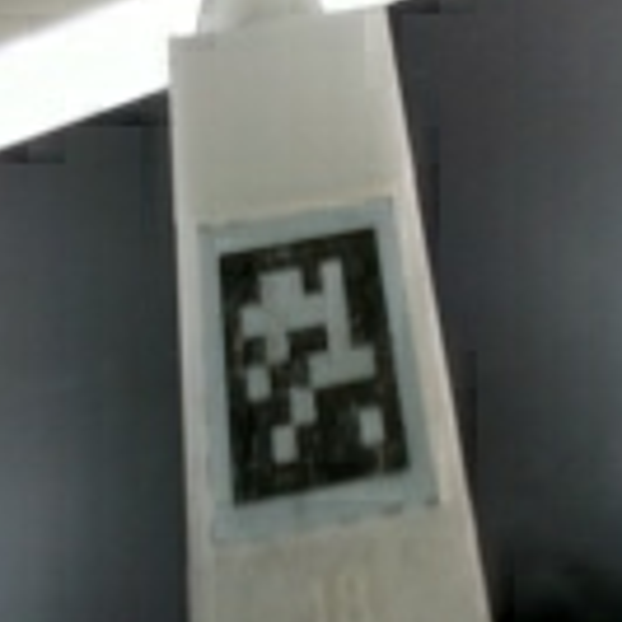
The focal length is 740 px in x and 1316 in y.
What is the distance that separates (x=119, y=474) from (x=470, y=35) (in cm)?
19.9

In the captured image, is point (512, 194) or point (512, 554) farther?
point (512, 554)

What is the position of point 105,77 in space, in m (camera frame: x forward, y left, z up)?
(0.201, 0.056, 0.035)

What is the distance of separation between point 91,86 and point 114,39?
1.1cm

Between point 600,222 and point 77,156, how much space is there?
203 millimetres

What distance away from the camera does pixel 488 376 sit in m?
0.344

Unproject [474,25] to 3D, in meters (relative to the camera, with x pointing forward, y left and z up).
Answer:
(0.247, -0.054, 0.053)

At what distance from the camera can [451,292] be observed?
31.1 centimetres

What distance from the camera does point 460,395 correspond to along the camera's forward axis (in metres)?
0.349

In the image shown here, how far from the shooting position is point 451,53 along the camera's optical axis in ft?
0.824

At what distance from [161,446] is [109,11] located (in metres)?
0.169

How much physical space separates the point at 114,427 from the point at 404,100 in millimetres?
157

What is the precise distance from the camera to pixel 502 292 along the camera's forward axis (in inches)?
12.42

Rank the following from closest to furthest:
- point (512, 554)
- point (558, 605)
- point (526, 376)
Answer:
point (526, 376)
point (512, 554)
point (558, 605)

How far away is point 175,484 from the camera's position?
35.7cm

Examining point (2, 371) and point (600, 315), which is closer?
point (2, 371)

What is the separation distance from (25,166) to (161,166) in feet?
0.151

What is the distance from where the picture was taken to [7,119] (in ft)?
0.668

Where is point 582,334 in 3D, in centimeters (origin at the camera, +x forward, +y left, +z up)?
(33.7, -12.2, -0.6)

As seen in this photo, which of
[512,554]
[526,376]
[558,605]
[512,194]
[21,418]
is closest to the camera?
[512,194]

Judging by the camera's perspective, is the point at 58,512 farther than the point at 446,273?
Yes

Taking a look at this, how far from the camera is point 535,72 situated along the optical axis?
26.0 cm

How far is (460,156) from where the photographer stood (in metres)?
0.275
